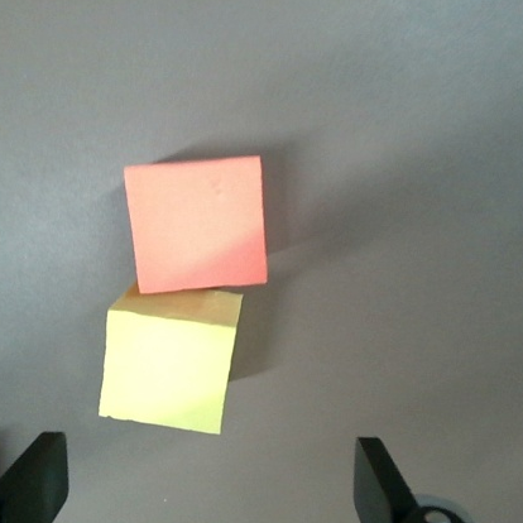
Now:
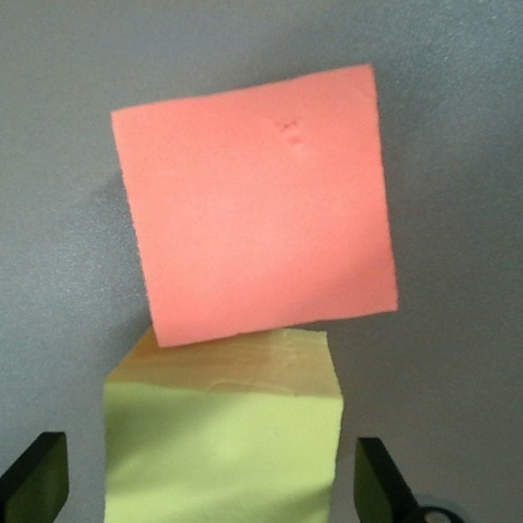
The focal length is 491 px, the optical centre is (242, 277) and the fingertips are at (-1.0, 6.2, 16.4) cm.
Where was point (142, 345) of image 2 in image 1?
[129, 292]
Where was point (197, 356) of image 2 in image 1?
[161, 301]
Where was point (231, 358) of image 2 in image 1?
[180, 303]
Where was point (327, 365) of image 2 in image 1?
[235, 312]
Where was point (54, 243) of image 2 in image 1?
[75, 225]
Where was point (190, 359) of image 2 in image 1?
[157, 302]
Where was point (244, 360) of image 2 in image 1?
[187, 305]
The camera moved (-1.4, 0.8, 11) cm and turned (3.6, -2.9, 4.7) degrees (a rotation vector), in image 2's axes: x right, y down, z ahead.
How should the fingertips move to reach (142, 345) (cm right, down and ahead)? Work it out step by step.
Match in image 1: (129, 292)
Lens distortion: small
With the camera's turn undone = (129, 292) rotated by (-3.6, 2.9, -4.7) degrees = (157, 331)
Shift in x = 157 - 142 = 15 px
Pixels from centre = 157 - 242 = -85 px
Depth = (focal length * move right - pixels from centre * move ahead) / shift = (491 * (-1.4) - (-85) * 11) / 15 = (-687.4 - (-935)) / 15 = 247.6 / 15 = 16.5 cm
Right of the camera = (x - centre x) * depth / focal length = (142 - 242) * 16.5 / 491 = -3.4 cm
Down from the camera = (y - centre y) * depth / focal length = (345 - 277) * 16.5 / 491 = 2.3 cm
Offset = (right, down, depth) - fingertips = (-3.4, 2.3, 16.5) - (-1.0, 6.2, 16.4) = (-2.4, -3.9, 0.1) cm
Between the fingers? no
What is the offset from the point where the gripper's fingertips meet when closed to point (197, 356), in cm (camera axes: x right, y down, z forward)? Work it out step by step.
Match in image 1: (161, 301)
Lens distortion: small
With the camera's turn undone = (161, 301) rotated by (-3.6, 2.9, -4.7) degrees = (189, 337)
Shift in y = 337 - 356 = -19 px
Pixels from centre = 337 - 277 = 60 px
Depth = (focal length * move down - pixels from centre * move ahead) / shift = (491 * 0.8 - 60 * 11) / (-19) = (392.8 - 660) / (-19) = -267.2 / (-19) = 14.1 cm
Right of the camera = (x - centre x) * depth / focal length = (197 - 242) * 14.1 / 491 = -1.3 cm
Down from the camera = (y - centre y) * depth / focal length = (356 - 277) * 14.1 / 491 = 2.3 cm
Offset = (right, down, depth) - fingertips = (-1.3, 2.3, 14.1) - (-1.0, 6.2, 16.4) = (-0.3, -3.9, -2.3) cm
Between the fingers? no
